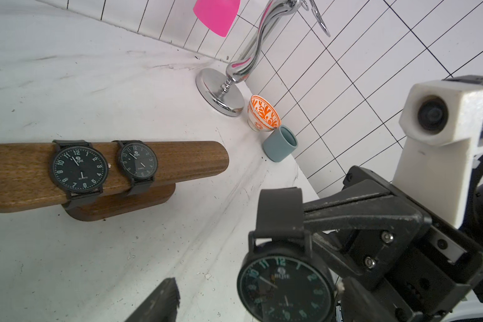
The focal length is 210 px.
Operator: Consider the wooden stand seen at (12, 180). Is the smaller watch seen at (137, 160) to its right or its left in the image?
Robot: right
Operator: Which vertical direction in the image leads the gripper away from the wooden stand seen at (12, 180)?
Robot: down
